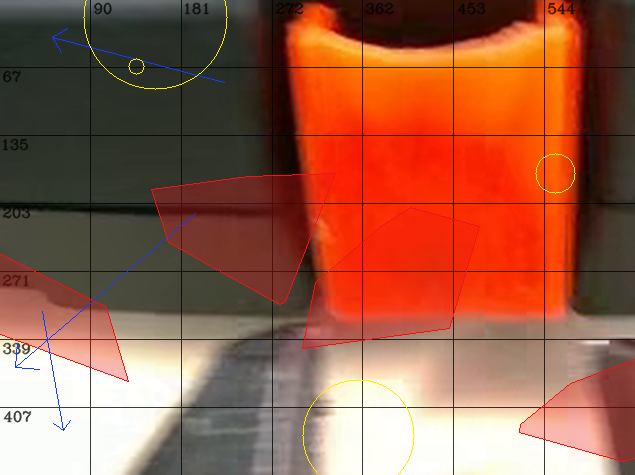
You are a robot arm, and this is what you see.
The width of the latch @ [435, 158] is 2.9 cm.
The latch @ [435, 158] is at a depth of 10.3 cm.
